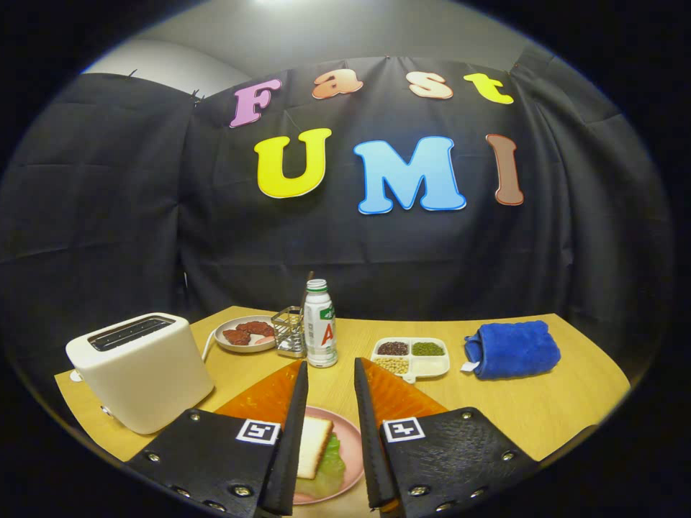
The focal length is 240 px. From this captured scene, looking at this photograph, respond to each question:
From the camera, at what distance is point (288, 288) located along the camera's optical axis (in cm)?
83.7

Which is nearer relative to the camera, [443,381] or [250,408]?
[250,408]

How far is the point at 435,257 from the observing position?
712 mm

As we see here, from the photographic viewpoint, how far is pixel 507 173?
0.624 m

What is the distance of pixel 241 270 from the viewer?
0.880 metres

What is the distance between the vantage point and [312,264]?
0.807 m

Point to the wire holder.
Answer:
(289,332)

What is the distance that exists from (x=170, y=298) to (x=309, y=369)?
87.9cm

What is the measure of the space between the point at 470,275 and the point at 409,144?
54.0 cm

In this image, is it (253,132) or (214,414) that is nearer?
(214,414)

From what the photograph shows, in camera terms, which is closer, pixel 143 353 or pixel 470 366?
pixel 143 353

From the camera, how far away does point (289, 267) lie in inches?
32.60

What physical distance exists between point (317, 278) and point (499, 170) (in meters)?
0.789

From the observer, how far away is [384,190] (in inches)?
28.83

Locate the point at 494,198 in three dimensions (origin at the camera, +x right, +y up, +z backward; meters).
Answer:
(0.496, 0.236, -0.649)

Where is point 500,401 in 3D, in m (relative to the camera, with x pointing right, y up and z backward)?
(0.261, -0.261, -0.250)

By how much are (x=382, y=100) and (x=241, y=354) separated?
106.7cm

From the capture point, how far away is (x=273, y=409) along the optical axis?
7.8 centimetres

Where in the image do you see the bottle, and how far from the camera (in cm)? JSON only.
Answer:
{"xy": [320, 324], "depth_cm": 41.7}
